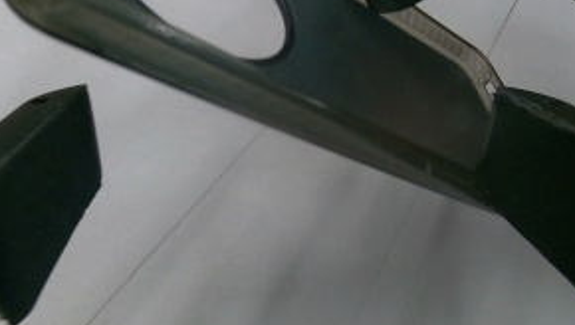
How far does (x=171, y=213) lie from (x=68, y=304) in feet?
0.190

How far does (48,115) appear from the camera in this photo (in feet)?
0.244

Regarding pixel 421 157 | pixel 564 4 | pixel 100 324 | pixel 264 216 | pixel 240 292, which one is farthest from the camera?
pixel 564 4

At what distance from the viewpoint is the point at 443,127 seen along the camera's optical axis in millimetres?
140

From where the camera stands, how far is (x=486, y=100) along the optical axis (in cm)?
17.5

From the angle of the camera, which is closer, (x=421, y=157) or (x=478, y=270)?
(x=421, y=157)

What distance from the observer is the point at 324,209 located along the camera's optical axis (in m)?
0.229

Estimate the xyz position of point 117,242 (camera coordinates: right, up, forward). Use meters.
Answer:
(-0.077, -0.036, 0.192)

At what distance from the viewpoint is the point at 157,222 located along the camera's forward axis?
20.2 cm

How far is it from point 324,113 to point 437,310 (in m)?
0.165

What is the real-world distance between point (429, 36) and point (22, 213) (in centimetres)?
15.2

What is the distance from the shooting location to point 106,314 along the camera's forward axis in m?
0.176

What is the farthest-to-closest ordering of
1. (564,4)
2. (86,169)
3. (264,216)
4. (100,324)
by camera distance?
(564,4) > (264,216) > (100,324) > (86,169)

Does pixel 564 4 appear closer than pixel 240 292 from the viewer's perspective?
No

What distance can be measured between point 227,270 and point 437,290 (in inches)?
4.18

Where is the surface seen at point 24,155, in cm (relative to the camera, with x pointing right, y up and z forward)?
(-4.2, 0.1, 6.6)

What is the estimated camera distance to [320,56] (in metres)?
0.118

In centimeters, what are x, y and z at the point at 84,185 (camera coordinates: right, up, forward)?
(-4.2, -0.5, 8.6)

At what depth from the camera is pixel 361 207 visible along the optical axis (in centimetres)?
23.6

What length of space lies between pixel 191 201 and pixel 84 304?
6.5 cm

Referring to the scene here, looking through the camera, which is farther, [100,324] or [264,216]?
[264,216]

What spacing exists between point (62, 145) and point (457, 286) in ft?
0.679

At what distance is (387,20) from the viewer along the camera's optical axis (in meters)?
0.155
